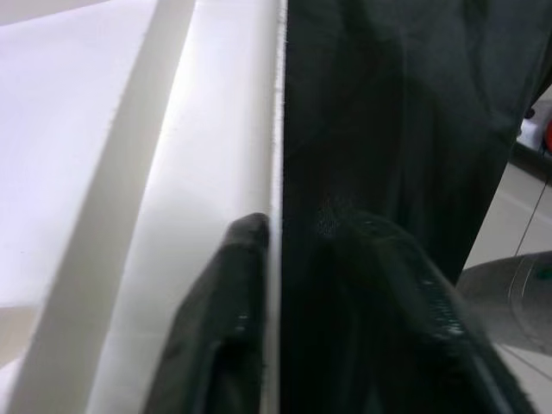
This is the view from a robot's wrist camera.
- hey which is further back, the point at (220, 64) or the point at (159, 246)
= point at (220, 64)
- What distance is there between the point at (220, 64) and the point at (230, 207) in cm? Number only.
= 7.8
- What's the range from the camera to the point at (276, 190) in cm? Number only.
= 11.3
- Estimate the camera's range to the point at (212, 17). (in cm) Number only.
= 18.2
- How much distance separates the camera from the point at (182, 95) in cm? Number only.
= 16.0
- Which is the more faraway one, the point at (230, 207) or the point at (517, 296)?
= point at (517, 296)
